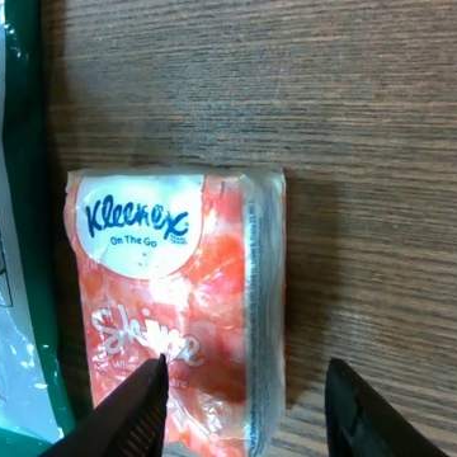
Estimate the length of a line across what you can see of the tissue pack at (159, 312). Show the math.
Real size ≈ 5.3 cm
Edge pixels: (83, 312), (282, 312)
Size in the image = 282 - 83 = 199 px
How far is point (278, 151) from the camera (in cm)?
10.8
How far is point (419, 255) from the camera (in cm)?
9.8
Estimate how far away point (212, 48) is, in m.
0.109
